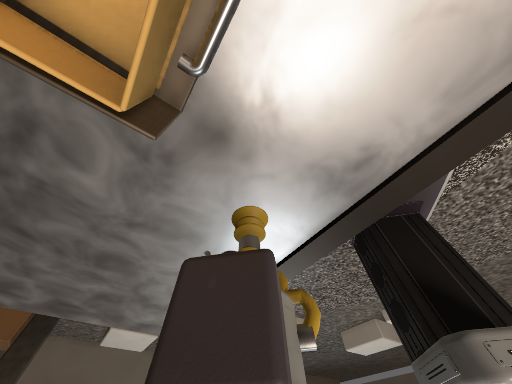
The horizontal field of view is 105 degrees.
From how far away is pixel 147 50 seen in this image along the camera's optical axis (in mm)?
86

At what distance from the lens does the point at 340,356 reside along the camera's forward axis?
341.4 cm

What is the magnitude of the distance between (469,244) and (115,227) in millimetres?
2330

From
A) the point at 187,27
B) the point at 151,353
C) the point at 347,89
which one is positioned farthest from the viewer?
the point at 151,353

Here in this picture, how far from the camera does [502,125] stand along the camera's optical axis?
16.1cm

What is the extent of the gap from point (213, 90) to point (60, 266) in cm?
32.7

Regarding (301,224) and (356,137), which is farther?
(301,224)

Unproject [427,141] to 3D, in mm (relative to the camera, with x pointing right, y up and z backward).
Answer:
(151, 44, -174)

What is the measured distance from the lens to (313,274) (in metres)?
1.795

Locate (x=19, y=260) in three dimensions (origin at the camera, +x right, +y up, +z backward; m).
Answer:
(-0.317, -0.092, -0.265)

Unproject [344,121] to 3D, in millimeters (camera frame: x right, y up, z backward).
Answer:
(72, 58, -162)

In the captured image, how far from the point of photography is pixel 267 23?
12.4 cm

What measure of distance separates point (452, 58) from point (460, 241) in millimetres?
2092

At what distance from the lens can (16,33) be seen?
8.7 cm

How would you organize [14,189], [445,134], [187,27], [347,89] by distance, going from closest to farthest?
[187,27] < [347,89] < [445,134] < [14,189]

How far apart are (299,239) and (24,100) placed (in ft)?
0.923

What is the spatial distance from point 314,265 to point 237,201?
1704 mm

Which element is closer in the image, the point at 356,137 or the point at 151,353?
the point at 356,137

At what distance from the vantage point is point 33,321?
6.450 feet

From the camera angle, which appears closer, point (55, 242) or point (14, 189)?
point (14, 189)

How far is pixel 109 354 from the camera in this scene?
273.5cm

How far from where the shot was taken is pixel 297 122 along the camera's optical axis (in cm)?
16.2

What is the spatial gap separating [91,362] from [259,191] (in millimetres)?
3923
